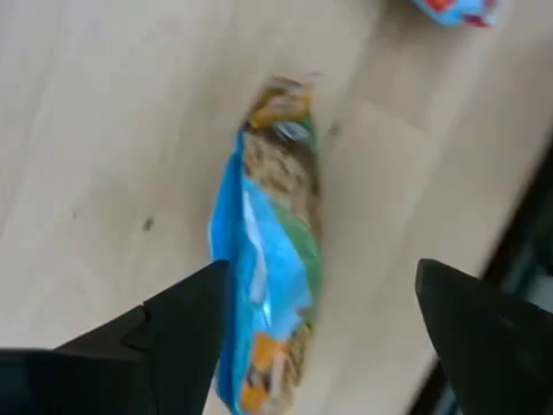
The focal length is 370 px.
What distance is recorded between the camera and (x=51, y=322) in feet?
0.474

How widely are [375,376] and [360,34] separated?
15.3cm

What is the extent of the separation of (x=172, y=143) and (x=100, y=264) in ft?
0.178

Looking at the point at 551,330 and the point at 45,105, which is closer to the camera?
the point at 551,330

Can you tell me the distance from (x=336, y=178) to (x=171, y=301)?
93mm

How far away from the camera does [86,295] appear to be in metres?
0.145

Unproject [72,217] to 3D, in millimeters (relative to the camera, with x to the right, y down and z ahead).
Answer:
(-75, 4, 137)

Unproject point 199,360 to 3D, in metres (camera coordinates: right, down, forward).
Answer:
(-0.017, 0.034, 0.082)

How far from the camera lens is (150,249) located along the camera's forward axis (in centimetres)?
14.5

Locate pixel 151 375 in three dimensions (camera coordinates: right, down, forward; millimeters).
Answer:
(-20, 27, 60)

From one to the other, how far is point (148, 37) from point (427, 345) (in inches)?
7.09

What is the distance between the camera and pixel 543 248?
172mm

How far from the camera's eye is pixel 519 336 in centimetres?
6.3

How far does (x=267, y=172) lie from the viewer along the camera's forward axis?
0.389ft

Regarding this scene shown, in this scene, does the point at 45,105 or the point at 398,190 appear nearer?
the point at 45,105

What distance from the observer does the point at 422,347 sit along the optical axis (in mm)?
181

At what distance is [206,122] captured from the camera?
13.7cm

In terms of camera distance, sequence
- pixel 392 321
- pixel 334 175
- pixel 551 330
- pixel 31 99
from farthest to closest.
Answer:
pixel 392 321
pixel 334 175
pixel 31 99
pixel 551 330

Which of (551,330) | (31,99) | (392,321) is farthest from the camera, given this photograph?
(392,321)

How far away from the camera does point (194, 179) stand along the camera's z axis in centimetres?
14.1

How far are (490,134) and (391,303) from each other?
0.086 metres

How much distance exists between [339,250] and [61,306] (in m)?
0.113

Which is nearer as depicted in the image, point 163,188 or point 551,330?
point 551,330
